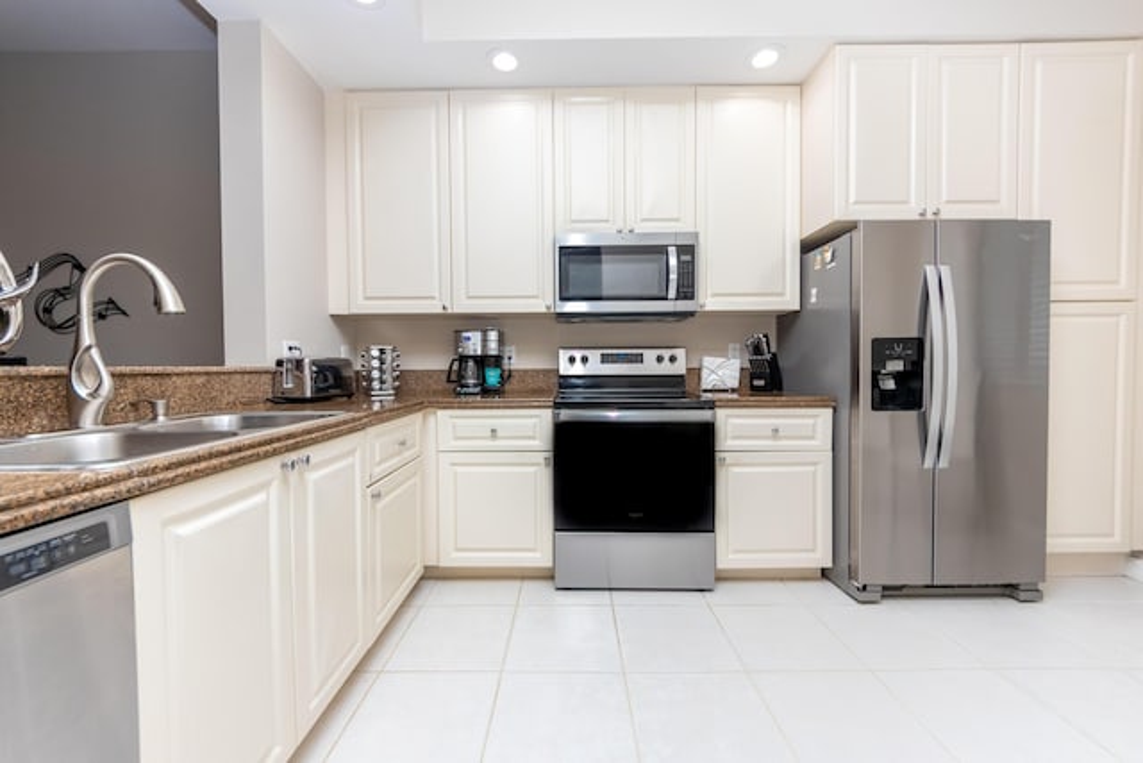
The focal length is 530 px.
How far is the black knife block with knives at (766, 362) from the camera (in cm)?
269.9
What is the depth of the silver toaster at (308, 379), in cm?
209.4
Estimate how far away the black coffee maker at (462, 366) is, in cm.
270.2
